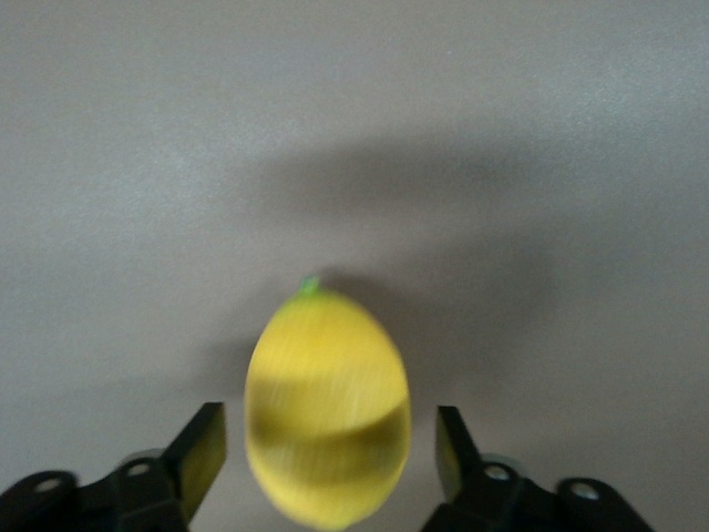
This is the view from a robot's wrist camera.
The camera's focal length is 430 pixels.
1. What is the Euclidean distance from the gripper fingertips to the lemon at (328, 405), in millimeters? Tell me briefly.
The distance separating the lemon at (328, 405) from the fingertips is 28 millimeters.
